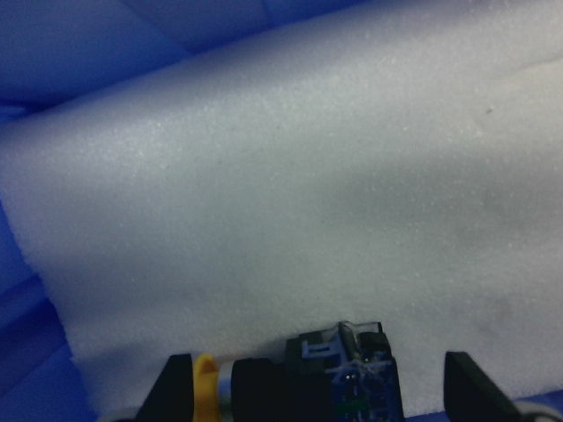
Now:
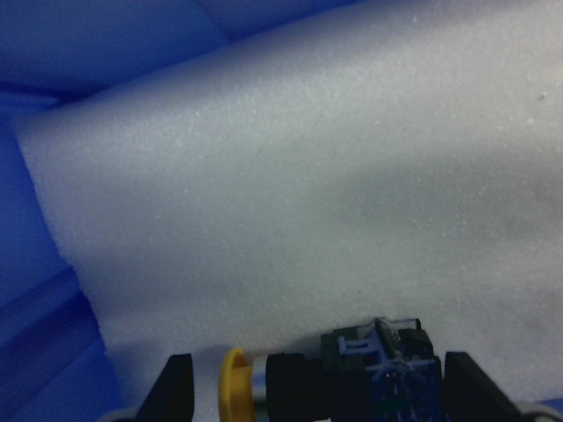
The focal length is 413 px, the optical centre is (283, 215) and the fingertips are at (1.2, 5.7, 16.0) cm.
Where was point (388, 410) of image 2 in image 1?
[349, 411]
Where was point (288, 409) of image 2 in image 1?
[251, 412]
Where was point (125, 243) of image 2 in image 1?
[89, 251]
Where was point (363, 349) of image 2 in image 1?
[324, 352]
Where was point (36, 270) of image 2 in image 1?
[2, 277]
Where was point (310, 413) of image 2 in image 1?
[274, 415]
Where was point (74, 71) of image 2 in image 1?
[36, 84]
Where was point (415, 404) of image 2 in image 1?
[374, 405]
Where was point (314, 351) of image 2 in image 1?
[276, 356]
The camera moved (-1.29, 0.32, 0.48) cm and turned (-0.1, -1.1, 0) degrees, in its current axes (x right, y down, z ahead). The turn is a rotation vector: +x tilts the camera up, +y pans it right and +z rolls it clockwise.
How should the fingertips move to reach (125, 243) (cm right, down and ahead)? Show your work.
Same point in image 1: (89, 251)
Lens distortion: small
Corrected for the turn = (89, 251) rotated by (0.1, 1.1, 0) degrees = (99, 250)
Shift in x = 99 − 125 = -26 px
Pixels from centre = 99 − 283 = -184 px
Depth = (focal length × move right − pixels from centre × move ahead) ÷ shift = (413 × (-1.29) − (-184) × 0.48) ÷ (-26) = (-532.77 − (-88.32)) ÷ (-26) = -444.45 ÷ (-26) = 17.1 cm
Right of the camera = (x − centre x) × depth ÷ focal length = (125 − 283) × 17.1 ÷ 413 = -6.5 cm
Down from the camera = (y − centre y) × depth ÷ focal length = (243 − 215) × 17.1 ÷ 413 = 1.2 cm
From the fingertips = (right, down, depth) − fingertips = (-6.5, 1.2, 17.1) − (1.2, 5.7, 16.0) = (-7.7, -4.5, 1.1) cm
Would the fingertips close on that exact spot? no
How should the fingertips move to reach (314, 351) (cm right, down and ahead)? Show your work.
Same point in image 1: (276, 356)
Lens distortion: small
Corrected for the turn = (276, 356) rotated by (0.1, 1.1, 0) degrees = (284, 355)
Shift in x = 284 − 314 = -30 px
Pixels from centre = 284 − 283 = 1 px
Depth = (focal length × move right − pixels from centre × move ahead) ÷ shift = (413 × (-1.29) − 1 × 0.48) ÷ (-30) = (-532.77 − 0.48) ÷ (-30) = -533.25 ÷ (-30) = 17.8 cm
Right of the camera = (x − centre x) × depth ÷ focal length = (314 − 283) × 17.8 ÷ 413 = 1.3 cm
Down from the camera = (y − centre y) × depth ÷ focal length = (351 − 215) × 17.8 ÷ 413 = 5.9 cm
From the fingertips = (right, down, depth) − fingertips = (1.3, 5.9, 17.8) − (1.2, 5.7, 16.0) = (0.1, 0.2, 1.8) cm
Would the fingertips close on that exact spot? no
